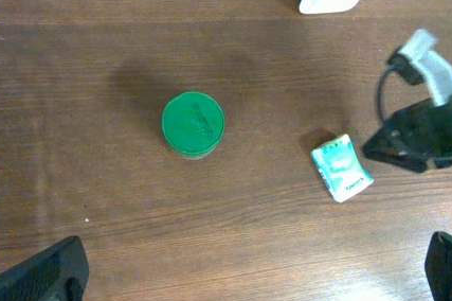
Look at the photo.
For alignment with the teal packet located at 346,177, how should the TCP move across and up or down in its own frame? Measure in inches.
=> The sideways and vertical offset from the gripper's axis to the teal packet located at 346,177 is 4.5 inches to the right and 7.1 inches down.
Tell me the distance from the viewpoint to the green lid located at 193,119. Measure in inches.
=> The depth at the green lid located at 193,119 is 14.3 inches.
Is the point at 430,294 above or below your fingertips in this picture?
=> In the picture, the point at 430,294 is below the fingertips.
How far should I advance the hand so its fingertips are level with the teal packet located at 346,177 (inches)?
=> The forward offset of the teal packet located at 346,177 from the gripper's fingertips along the tool axis is 12.2 inches.
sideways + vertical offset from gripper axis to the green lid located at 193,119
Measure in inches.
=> In gripper coordinates, pointing the fingers straight at the green lid located at 193,119 calls for a shift of 2.7 inches to the left and 3.0 inches down.
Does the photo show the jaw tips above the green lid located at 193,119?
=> No.
